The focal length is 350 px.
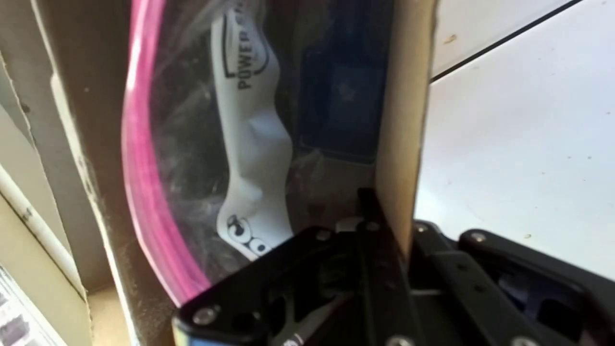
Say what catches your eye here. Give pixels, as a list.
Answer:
- bag (185,143)

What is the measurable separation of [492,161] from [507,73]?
83 mm

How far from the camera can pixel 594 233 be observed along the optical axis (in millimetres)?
329

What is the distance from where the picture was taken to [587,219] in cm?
32.7

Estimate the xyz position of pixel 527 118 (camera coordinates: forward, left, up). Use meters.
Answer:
(0.319, -0.197, 0.050)

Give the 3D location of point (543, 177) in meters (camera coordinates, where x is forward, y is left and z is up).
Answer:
(0.331, -0.218, -0.002)

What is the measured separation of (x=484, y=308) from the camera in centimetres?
7.9

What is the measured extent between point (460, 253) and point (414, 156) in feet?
0.113

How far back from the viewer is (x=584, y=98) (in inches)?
11.61

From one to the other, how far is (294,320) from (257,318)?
25mm

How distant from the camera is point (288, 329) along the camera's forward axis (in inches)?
3.98

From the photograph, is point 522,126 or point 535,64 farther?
point 522,126

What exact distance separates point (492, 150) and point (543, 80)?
0.240 ft

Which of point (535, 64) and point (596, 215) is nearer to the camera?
point (535, 64)

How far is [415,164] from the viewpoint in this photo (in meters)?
0.119

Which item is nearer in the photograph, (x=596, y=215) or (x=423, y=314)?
(x=423, y=314)

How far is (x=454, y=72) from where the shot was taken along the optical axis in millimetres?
331

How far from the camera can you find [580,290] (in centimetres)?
9.4
